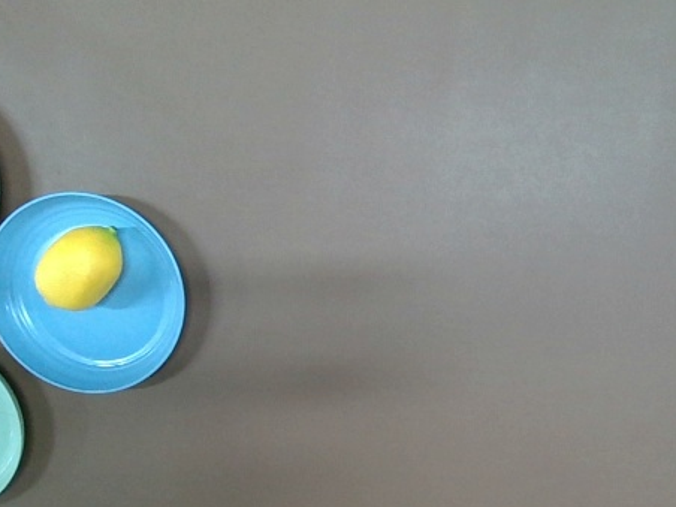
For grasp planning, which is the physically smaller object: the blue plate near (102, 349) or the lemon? lemon
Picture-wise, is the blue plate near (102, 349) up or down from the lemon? down
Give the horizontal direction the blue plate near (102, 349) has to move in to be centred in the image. right
